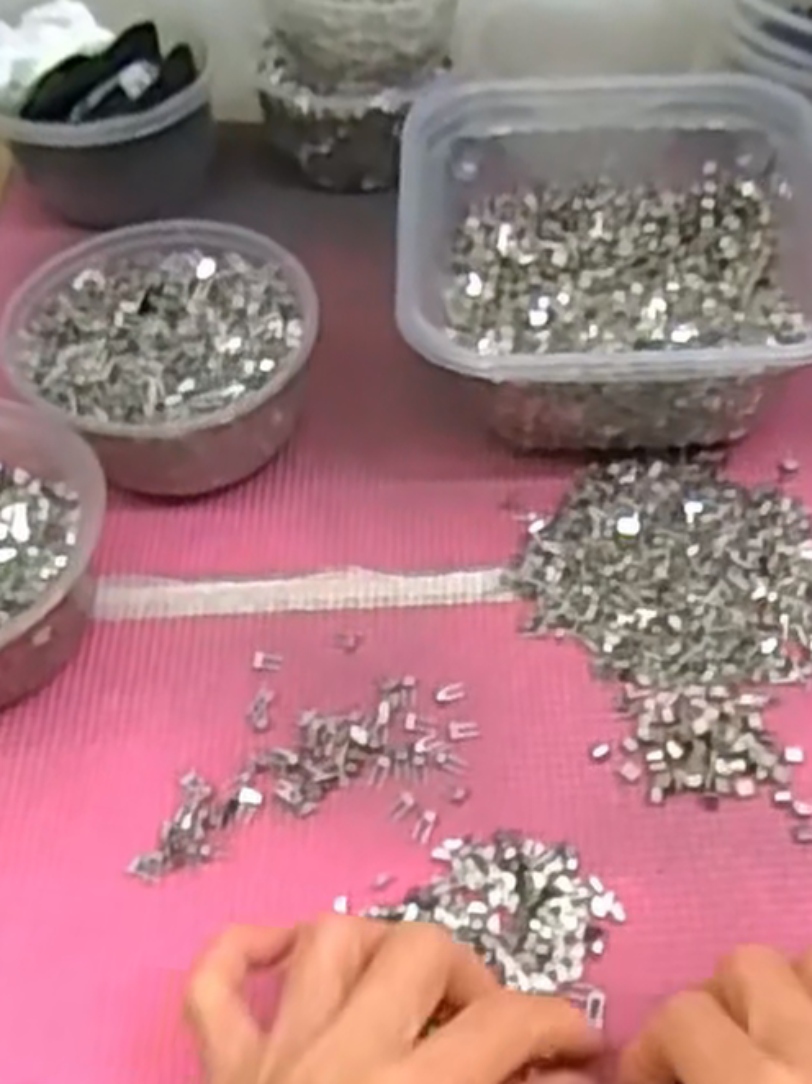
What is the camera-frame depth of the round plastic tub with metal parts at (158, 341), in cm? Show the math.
Edges: (0, 345), (316, 345)
True size across the line of sight ≈ 12.6 cm
Size in pixels = 316 - 0 = 316 px
Focal length ≈ 1290 px
Depth = focal length × true size / size in pixels = 1290 × 12.6 / 316 = 51.4 cm
